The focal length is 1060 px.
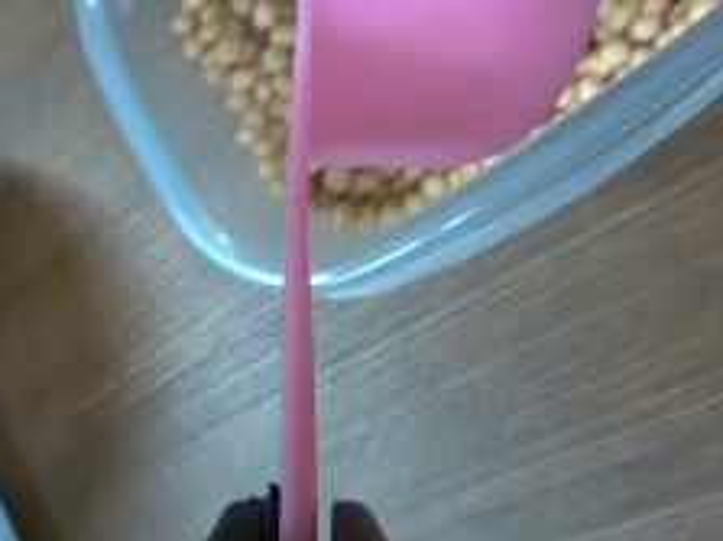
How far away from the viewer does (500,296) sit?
28.0cm

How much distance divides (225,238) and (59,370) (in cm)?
15.0

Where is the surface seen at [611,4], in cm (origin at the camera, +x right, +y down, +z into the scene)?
(5.2, -5.6, 22.0)

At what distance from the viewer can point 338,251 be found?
0.219 metres

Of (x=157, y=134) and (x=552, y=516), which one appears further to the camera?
(x=552, y=516)

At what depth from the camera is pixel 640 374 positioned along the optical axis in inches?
10.49

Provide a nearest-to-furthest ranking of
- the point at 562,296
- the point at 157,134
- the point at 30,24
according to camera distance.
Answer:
the point at 157,134, the point at 562,296, the point at 30,24

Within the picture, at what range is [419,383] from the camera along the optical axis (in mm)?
294

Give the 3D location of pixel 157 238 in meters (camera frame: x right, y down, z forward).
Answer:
(-0.065, -0.011, 0.329)

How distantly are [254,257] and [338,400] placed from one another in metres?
0.091

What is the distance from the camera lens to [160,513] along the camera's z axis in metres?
0.341

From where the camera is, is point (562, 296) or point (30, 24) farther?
point (30, 24)

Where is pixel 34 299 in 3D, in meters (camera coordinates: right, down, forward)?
(-0.112, 0.010, 0.354)

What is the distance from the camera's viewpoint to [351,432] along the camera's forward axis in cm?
30.5

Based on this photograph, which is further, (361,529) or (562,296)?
(562,296)

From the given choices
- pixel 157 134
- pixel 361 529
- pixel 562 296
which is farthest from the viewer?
pixel 562 296

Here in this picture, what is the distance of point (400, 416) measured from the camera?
0.977 ft

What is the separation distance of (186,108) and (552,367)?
0.114 metres

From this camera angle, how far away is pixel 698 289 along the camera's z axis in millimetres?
257

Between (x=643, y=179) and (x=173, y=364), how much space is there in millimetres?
155

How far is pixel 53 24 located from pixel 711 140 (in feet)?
0.687

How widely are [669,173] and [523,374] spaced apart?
0.210ft

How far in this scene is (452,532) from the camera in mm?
295
